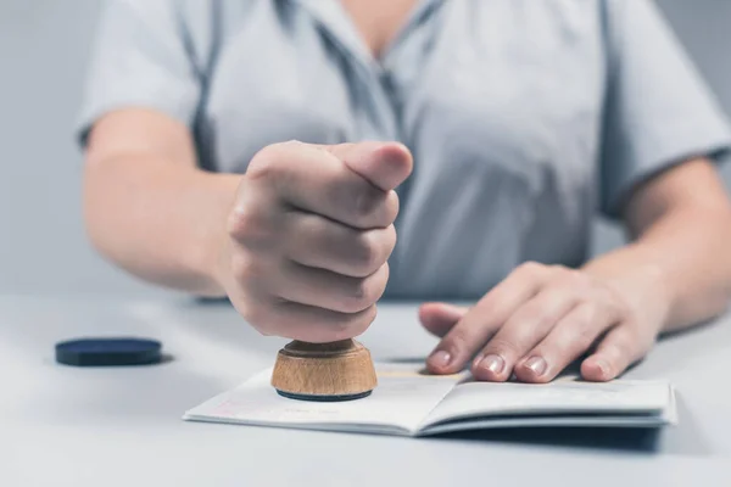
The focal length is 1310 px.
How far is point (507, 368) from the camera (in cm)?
51.6
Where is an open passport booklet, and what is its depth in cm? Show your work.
Pixel: (450, 403)
Edges: (183, 418), (673, 403)
Size in pixels = √((673 − 183)² + (418 − 403)²) = 490 px
True size ≈ 17.5 cm
Distance from the camera = focal length × true size ÷ size in pixels = 1310 × 17.5 ÷ 490 = 46.8 cm
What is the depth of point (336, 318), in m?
0.473
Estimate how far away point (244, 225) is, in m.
0.446
